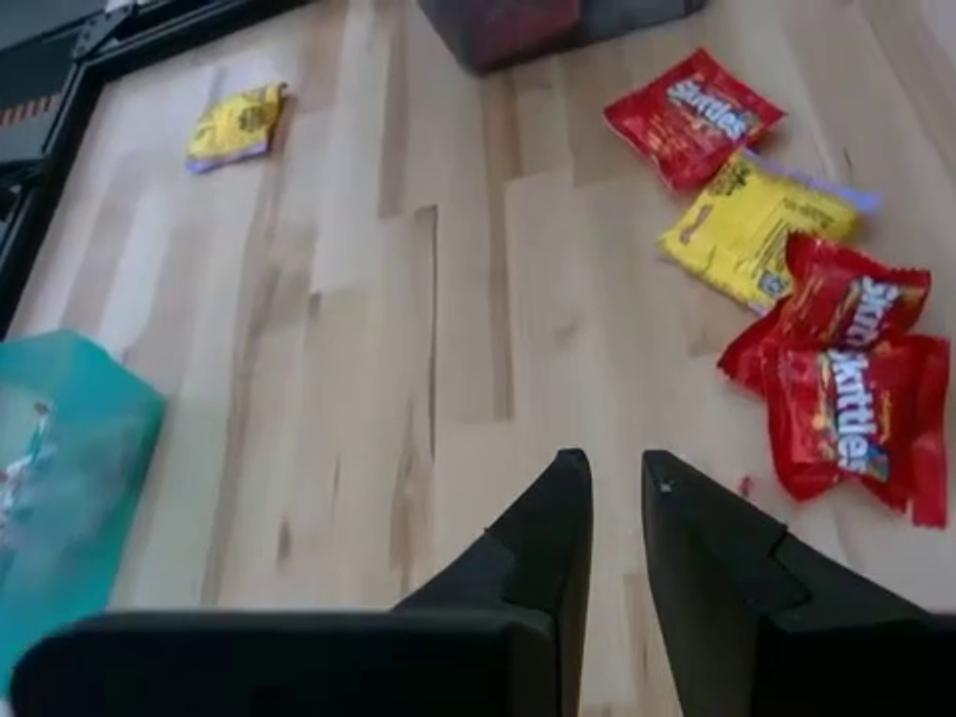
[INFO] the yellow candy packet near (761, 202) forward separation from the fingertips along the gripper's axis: 21.6 cm
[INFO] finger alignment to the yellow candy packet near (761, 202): right: 8.6 cm / up: 2.4 cm
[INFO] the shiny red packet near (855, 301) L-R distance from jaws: right: 11.3 cm
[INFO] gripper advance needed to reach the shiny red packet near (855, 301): 16.3 cm
